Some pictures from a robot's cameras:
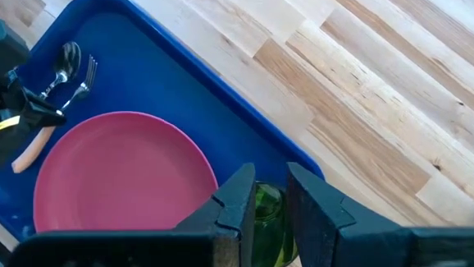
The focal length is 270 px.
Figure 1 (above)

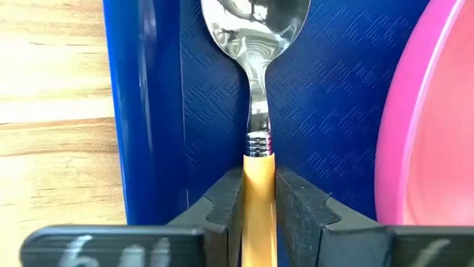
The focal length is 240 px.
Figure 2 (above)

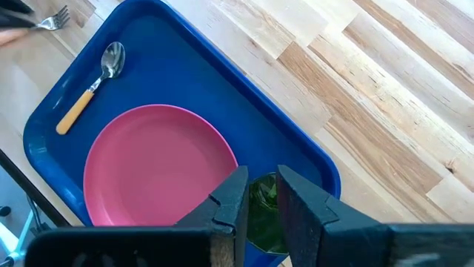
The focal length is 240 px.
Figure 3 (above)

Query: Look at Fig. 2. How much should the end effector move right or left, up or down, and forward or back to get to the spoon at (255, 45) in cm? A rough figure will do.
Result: 0 centimeters left, 6 centimeters up and 0 centimeters forward
